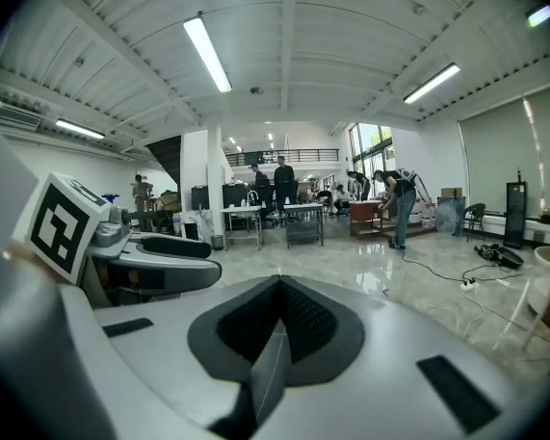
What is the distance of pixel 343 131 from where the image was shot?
4.955 metres

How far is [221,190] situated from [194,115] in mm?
1838

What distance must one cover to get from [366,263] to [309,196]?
3098 mm

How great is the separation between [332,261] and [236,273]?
142.1 centimetres

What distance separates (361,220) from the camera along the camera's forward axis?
2948 millimetres

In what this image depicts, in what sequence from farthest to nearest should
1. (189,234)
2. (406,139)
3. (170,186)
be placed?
(170,186) > (406,139) > (189,234)

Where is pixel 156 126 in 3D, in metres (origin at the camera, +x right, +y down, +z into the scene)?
(-3.131, -2.350, 2.744)

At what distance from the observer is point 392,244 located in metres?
2.220

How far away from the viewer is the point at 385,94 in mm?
1761

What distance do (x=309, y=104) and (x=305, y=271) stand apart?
3.327 m

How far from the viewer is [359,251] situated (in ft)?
7.489

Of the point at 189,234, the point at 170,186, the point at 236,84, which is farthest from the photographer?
the point at 170,186

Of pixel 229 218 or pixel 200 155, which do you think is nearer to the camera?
pixel 229 218

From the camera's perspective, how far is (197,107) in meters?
2.403

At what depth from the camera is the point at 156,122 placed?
2577 mm

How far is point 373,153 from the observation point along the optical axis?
4.518 metres

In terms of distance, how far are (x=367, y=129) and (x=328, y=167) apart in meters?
2.239

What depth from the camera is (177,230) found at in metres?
3.244

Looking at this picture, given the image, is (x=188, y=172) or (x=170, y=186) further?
(x=170, y=186)

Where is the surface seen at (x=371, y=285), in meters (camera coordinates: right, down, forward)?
(1.045, 0.741, 1.367)

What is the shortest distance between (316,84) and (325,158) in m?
3.666

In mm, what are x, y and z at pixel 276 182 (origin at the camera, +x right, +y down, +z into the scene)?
(44, -903, 3415)
